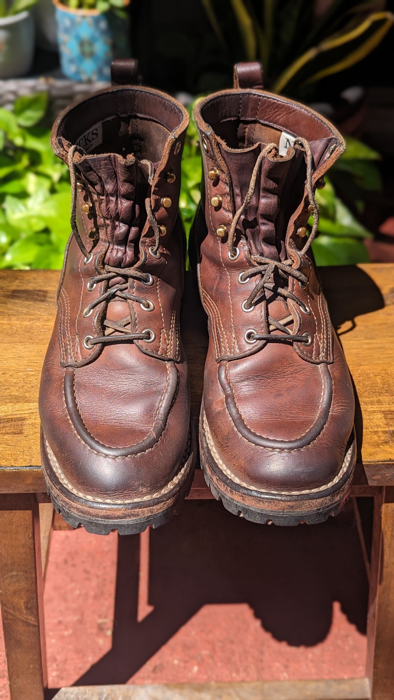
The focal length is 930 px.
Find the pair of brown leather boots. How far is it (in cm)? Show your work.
Position in the image: (239, 295)
Opposite edges: (180, 505), (197, 106)
Size in the image = sqrt((197 - 180)^2 + (505 - 106)^2) = 399 px
Physical size ≈ 30.0 cm
Depth = focal length * physical size / size in the image = 930 * 30.0 / 399 = 69.9 cm
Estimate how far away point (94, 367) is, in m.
0.697
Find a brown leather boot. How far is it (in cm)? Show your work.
Position in the image: (120, 317)
Opposite edges: (109, 530), (123, 61)
Size in the image = sqrt((123 - 109)^2 + (530 - 61)^2) = 469 px
Physical size ≈ 35.2 cm
Depth = focal length * physical size / size in the image = 930 * 35.2 / 469 = 69.8 cm
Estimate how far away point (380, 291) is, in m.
0.881
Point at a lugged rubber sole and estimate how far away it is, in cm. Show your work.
Position in the image: (118, 512)
Opposite edges: (52, 500), (183, 500)
Size in the image = 183 - 52 = 131 px
Physical size ≈ 9.2 cm
Depth = focal length * physical size / size in the image = 930 * 9.2 / 131 = 65.3 cm
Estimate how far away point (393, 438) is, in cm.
72.1
